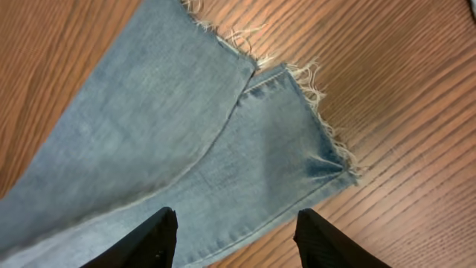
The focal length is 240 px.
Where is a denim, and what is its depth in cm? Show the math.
Position in the image: (184, 135)
Edges: (66, 110), (250, 242)
Size in the image = √((250 - 66)² + (242 - 110)²) = 226 px
True size ≈ 25.2 cm
Distance = focal length · true size / size in the image = 240 · 25.2 / 226 = 26.8 cm
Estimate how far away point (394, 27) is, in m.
0.187
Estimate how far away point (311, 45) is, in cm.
20.2
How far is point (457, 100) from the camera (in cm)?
19.0
